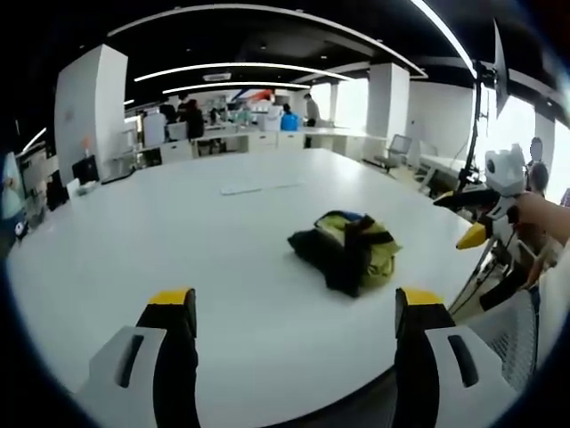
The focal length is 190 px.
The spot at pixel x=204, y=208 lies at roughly 49 cm from the camera.
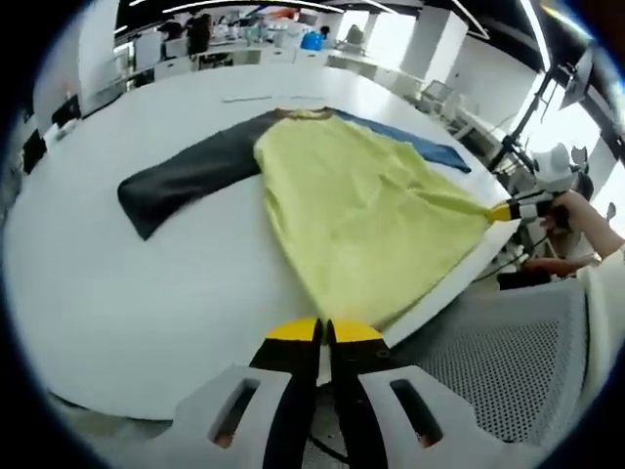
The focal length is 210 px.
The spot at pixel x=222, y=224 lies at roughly 21 cm from the camera.
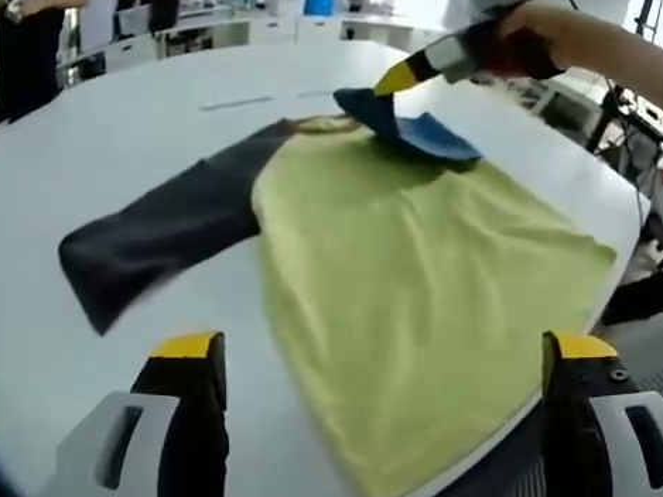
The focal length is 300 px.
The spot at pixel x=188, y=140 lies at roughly 38 cm from the camera.
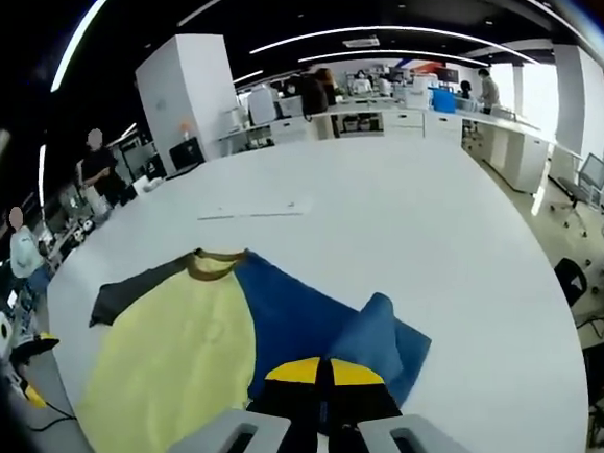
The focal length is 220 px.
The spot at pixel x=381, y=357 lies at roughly 13 cm from the camera.
